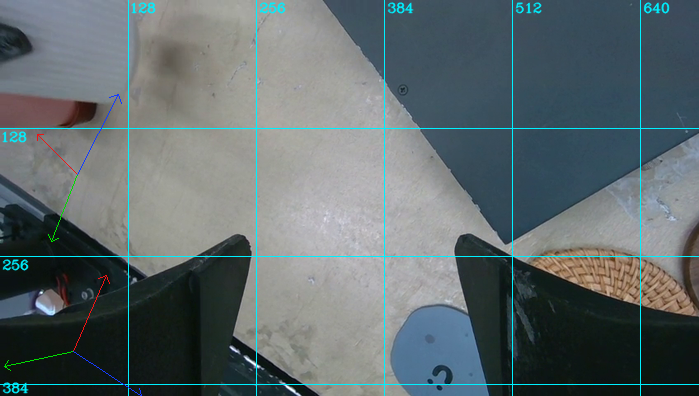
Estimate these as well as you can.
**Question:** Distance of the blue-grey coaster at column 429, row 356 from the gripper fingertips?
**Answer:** 15.6cm

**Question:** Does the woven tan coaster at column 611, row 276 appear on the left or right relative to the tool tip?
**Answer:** right

